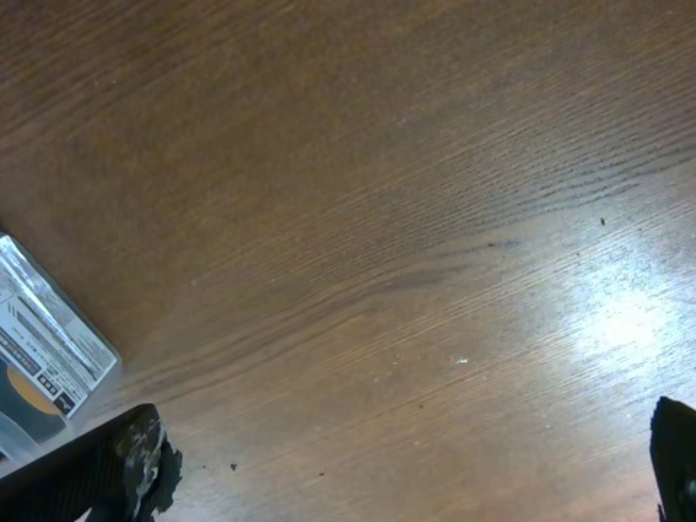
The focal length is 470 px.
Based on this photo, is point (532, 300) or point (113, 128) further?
point (532, 300)

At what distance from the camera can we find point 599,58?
0.783 ft

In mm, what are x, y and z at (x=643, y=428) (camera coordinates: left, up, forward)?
(-216, -123, 324)

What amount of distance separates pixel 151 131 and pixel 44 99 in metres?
0.054

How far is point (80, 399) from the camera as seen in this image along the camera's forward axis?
25.9cm

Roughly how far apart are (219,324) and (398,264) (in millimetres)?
117

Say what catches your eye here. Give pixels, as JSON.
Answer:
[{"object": "clear case", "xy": [18, 334]}]

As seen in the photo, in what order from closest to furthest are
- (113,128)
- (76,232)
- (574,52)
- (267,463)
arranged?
(574,52) < (113,128) < (76,232) < (267,463)

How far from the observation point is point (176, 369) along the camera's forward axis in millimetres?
313

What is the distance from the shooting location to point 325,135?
0.258 meters

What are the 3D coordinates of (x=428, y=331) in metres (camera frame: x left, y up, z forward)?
(-0.052, -0.045, 0.299)

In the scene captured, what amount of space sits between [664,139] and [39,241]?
0.363 meters

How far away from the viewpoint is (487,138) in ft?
0.839

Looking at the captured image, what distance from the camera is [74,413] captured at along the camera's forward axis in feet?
0.829

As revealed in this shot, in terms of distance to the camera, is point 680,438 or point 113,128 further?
point 113,128

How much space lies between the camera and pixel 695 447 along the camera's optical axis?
0.232 feet

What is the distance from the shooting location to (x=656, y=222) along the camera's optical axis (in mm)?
269

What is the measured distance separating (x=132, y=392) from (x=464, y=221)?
24.1cm
